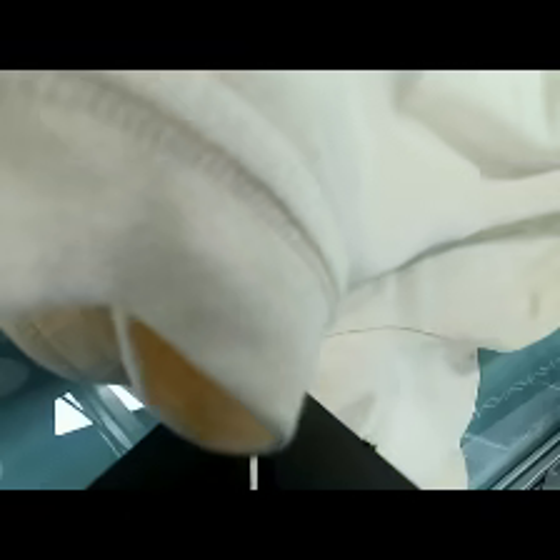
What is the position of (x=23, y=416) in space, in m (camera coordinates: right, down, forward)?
(-0.059, 0.032, 0.150)

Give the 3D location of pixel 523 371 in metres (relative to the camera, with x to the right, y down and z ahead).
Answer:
(0.164, 0.051, 0.375)

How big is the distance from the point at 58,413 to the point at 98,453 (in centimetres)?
1.9

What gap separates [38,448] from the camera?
0.155m

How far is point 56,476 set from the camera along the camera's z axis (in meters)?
0.161

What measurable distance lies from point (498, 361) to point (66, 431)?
26.3 centimetres

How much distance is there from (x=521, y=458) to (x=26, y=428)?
0.374 meters

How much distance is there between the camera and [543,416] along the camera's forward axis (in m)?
0.428

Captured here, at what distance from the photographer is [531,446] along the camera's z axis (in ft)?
1.414

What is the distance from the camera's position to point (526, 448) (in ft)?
1.392

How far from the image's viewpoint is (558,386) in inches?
16.88

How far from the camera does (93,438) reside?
0.543 feet

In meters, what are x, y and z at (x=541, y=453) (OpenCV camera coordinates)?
(0.207, 0.121, 0.443)

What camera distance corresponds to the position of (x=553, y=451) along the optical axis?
458mm

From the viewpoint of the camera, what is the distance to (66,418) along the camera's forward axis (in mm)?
158
